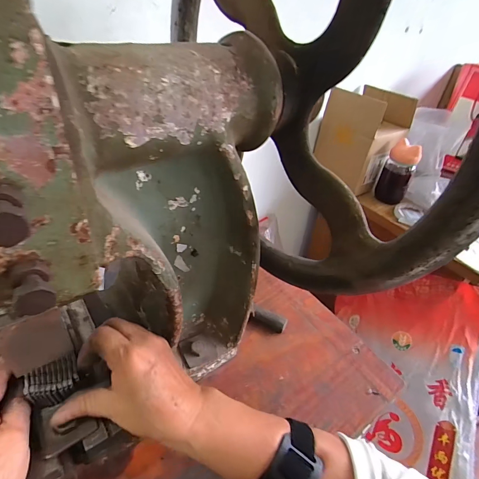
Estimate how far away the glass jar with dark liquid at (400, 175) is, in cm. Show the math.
Opposite edges: (407, 138), (379, 201)
True span ≈ 16.4 cm
Span in the image = √((407 − 379)² + (201 − 138)²) = 69 px
Focal length ≈ 320 px
Distance = focal length × true span / span in the image = 320 × 16.4 / 69 = 76.1 cm
